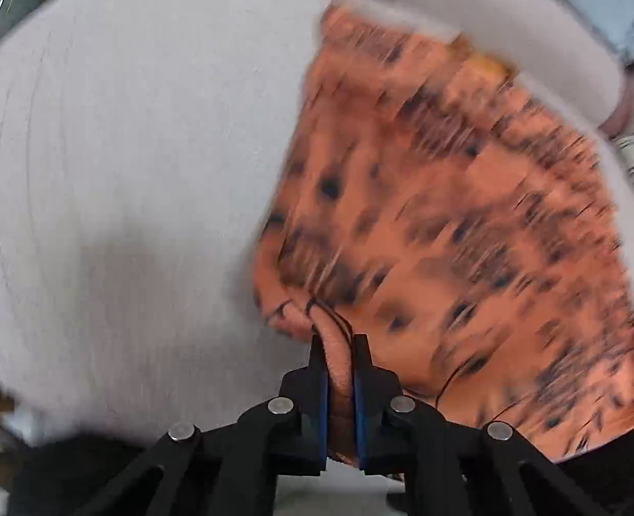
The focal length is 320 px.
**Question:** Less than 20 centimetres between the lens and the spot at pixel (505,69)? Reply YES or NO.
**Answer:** NO.

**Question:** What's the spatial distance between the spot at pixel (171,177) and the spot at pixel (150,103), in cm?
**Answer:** 8.1

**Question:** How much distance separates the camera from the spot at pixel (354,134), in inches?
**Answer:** 8.6

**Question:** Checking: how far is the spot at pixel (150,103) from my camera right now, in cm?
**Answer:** 20.0

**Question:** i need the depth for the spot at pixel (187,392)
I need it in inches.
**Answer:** 5.5

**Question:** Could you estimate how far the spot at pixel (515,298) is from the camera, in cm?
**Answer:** 19.9

